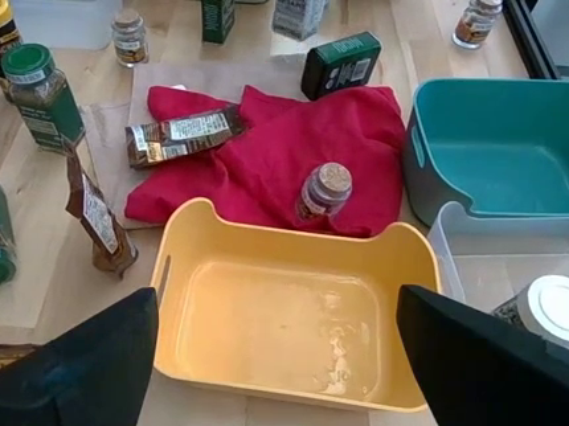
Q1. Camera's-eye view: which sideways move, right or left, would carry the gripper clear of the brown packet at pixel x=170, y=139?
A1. right

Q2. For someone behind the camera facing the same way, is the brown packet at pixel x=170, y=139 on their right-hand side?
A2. no

